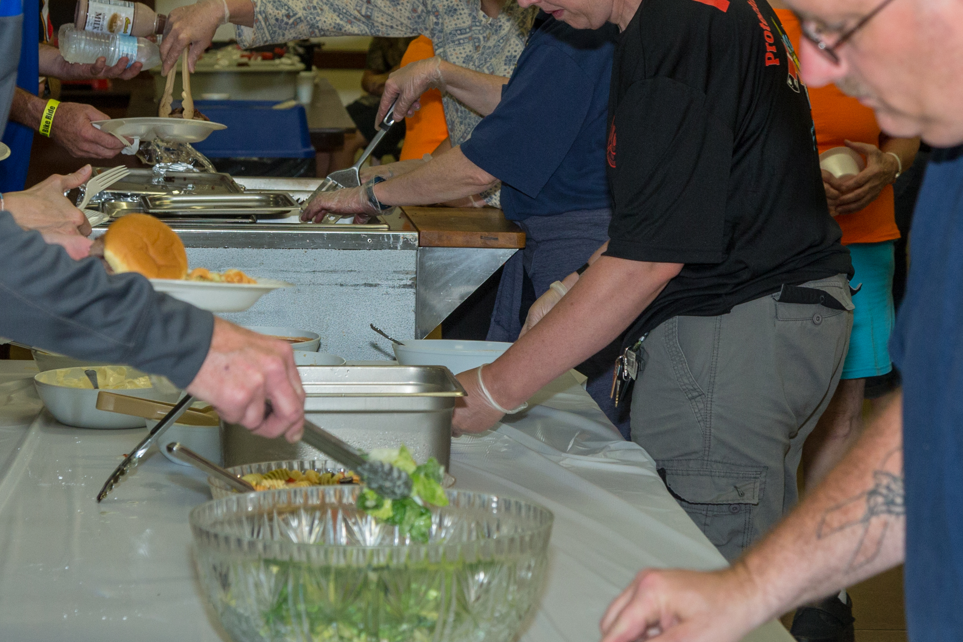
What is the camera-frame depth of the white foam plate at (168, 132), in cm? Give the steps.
Opposite edges: (94, 123), (225, 128)
Real size across the line of sight ≈ 27.5 cm
Apparent size = √((225 - 94)² + (128 - 123)²) = 131 px
Focal length ≈ 1710 px
Depth = focal length × real size / apparent size = 1710 × 27.5 / 131 = 359.0 cm
